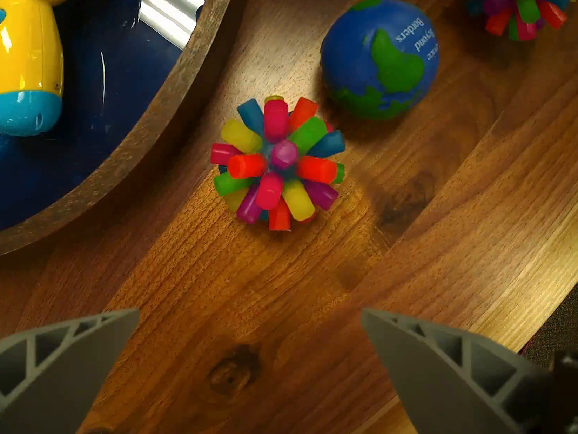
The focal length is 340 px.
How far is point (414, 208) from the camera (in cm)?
22.1
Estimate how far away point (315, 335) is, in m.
0.235
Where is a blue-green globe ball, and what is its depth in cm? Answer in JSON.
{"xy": [378, 50], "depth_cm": 15.4}
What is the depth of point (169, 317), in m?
0.243
